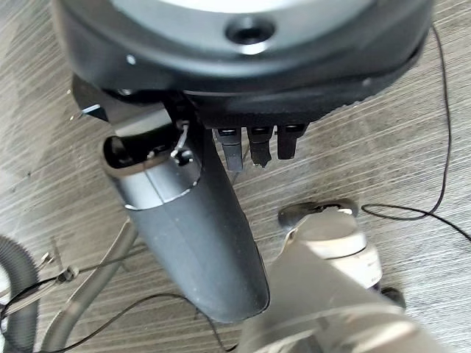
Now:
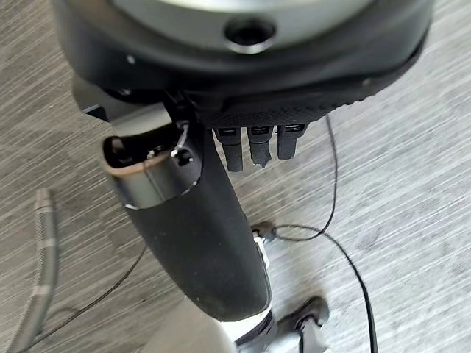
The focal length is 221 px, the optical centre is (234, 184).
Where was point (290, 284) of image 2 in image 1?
hidden
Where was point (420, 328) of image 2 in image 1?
out of view
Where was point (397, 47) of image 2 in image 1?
on the gripper
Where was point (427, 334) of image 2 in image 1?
out of view
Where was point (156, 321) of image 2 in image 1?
hidden
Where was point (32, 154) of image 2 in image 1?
hidden
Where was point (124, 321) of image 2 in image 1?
hidden
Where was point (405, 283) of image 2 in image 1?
out of view
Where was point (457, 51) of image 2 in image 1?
out of view
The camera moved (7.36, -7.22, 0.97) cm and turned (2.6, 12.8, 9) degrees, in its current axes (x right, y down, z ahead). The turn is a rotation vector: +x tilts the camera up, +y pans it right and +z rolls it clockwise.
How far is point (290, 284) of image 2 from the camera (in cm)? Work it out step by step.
In image 1: hidden, so can't triangulate
Depth by eye ≈ 59.8 cm
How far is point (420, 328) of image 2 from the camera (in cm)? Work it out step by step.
In image 1: out of view, so can't triangulate
Depth by eye ≈ 56.9 cm
